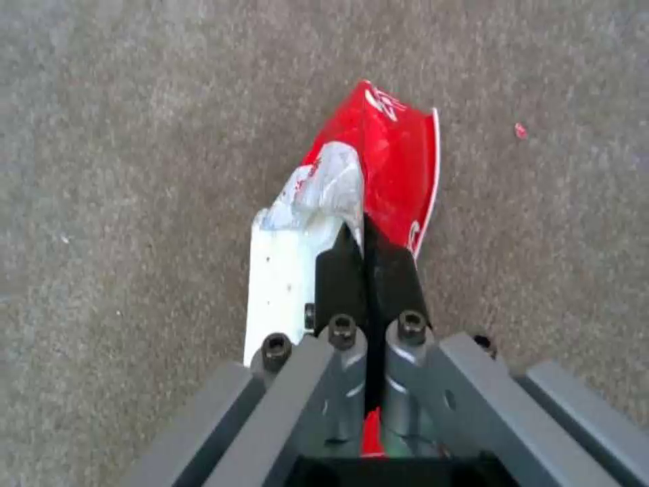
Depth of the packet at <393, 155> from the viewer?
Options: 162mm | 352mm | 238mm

162mm

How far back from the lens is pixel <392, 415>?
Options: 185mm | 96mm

96mm

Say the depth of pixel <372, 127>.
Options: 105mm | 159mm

159mm

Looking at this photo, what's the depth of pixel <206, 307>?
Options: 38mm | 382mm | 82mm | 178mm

178mm

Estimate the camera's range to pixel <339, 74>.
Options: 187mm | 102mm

187mm

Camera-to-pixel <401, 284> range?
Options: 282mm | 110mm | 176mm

110mm

